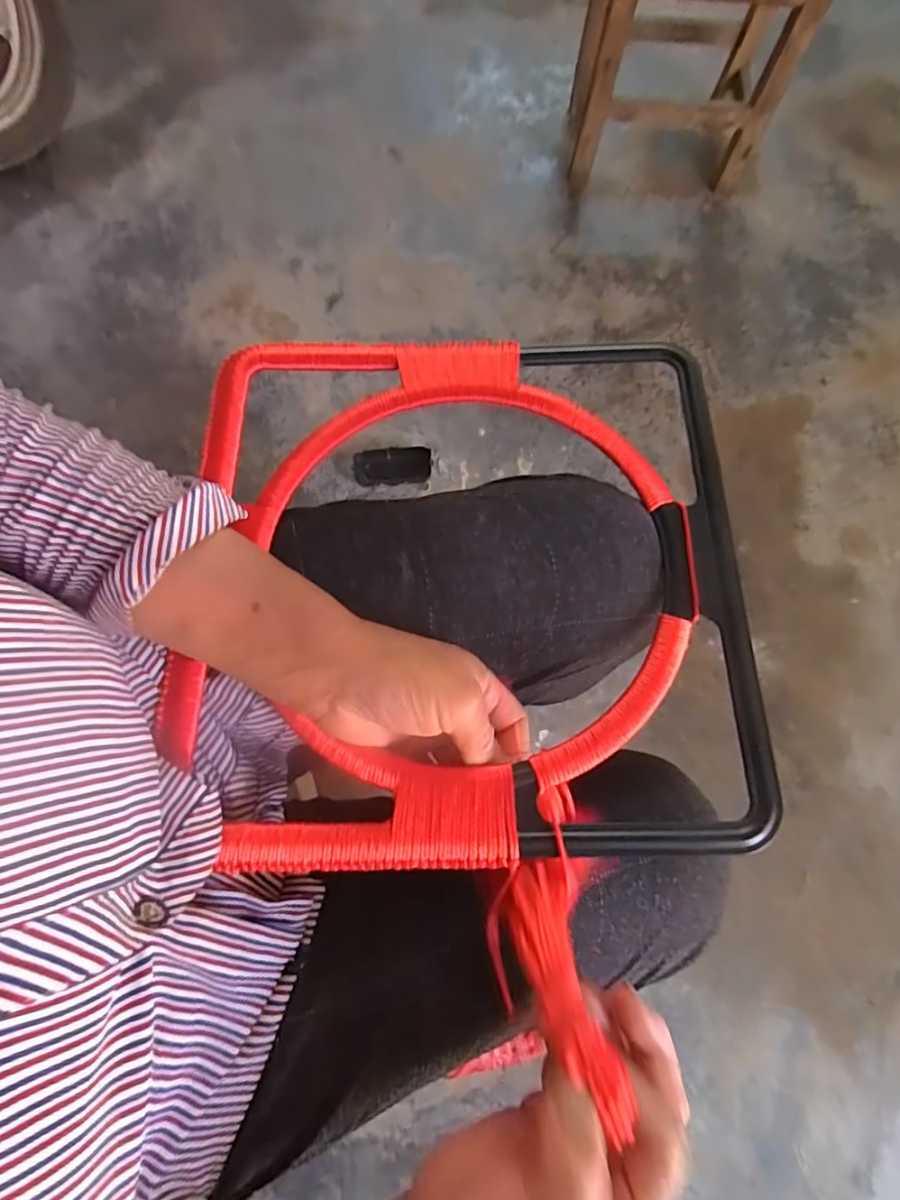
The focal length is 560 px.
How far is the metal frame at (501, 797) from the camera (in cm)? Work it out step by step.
Opposite edges: (153, 736), (772, 740)
Real span ≈ 37.4 cm
Span in pixels = √((772 - 153)² + (740 - 736)²) = 619 px
Distance = focal length · real span / span in pixels = 560 · 37.4 / 619 = 33.8 cm
